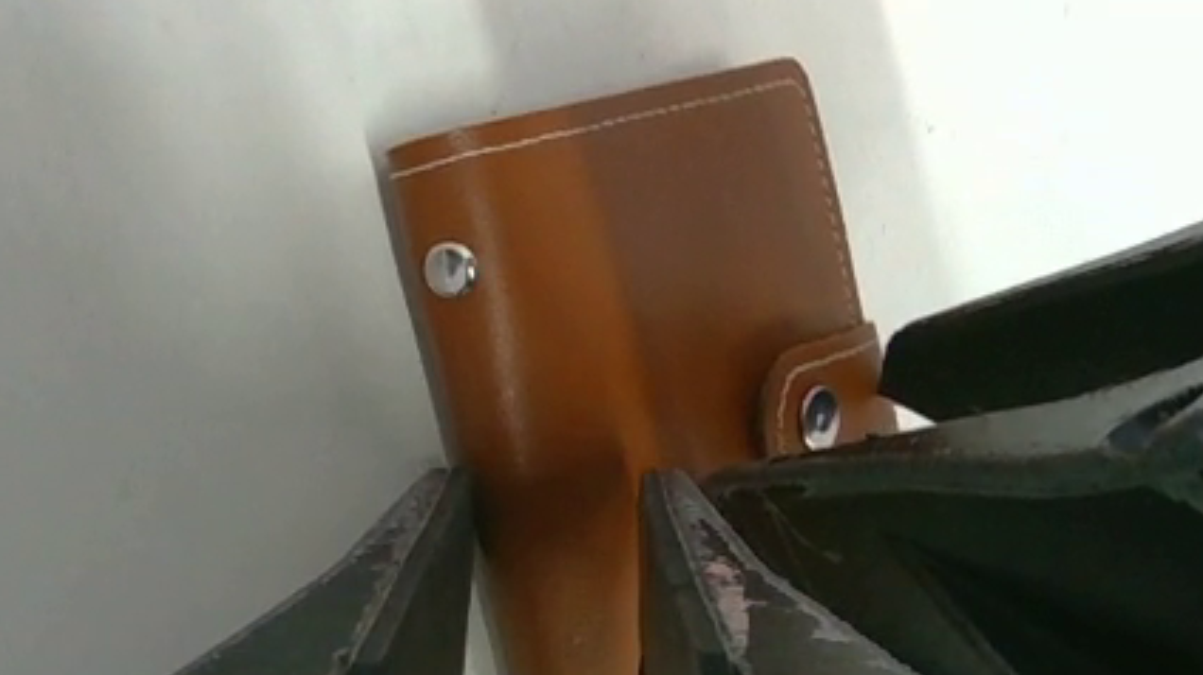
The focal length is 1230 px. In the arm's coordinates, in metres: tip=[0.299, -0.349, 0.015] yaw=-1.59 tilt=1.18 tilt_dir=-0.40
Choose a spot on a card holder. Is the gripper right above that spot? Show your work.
Card holder: at (631, 268)
Going straight down, the gripper lands at: (545, 494)
Offset right in the image ≈ 0.014 m
Offset up in the image ≈ 0.030 m
Image right, in the arm's axes = (cos(yaw), sin(yaw)) = (cos(-1.59), sin(-1.59)) = (-0.019, -1.000)
Image up, in the arm's axes = (-sin(yaw), cos(yaw)) = (1.000, -0.019)
Move = offset right × image right + offset up × image up = 0.014 × (-0.019, -1.000) + 0.030 × (1.000, -0.019) = (0.030, -0.015) m
Goal = tip + move = (0.299, -0.349) + (0.030, -0.015) = (0.329, -0.364) m
Length of the move = √(0.030² + (-0.015)²) = 0.034 m
Lined up (within 0.02 m)? 0.034 ≥ 0.02, so no
